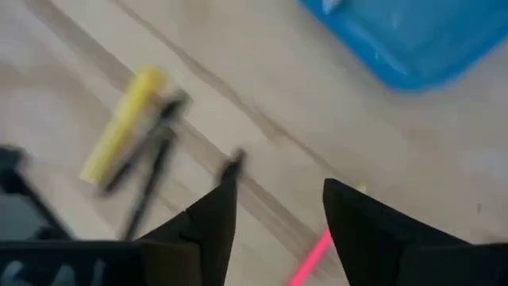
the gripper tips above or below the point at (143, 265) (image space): above
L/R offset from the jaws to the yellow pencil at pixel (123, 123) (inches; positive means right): -5.4
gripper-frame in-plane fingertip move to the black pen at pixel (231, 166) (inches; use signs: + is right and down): (-1.2, 1.5)
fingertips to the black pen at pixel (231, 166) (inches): 4.4
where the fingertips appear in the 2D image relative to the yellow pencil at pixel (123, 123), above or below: below
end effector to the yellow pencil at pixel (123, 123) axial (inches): 5.6
